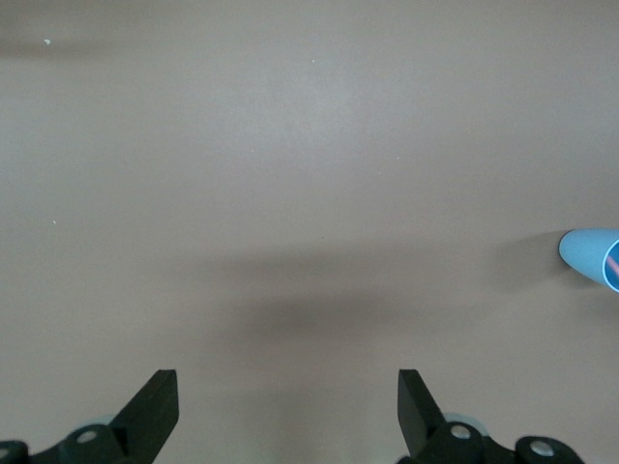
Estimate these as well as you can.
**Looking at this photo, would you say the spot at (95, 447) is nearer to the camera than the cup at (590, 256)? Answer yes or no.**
Yes

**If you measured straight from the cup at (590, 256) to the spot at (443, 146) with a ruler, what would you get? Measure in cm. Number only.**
24.1

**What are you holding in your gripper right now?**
Nothing

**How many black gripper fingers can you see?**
Two

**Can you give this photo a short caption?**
Open gripper over a mostly bare surface

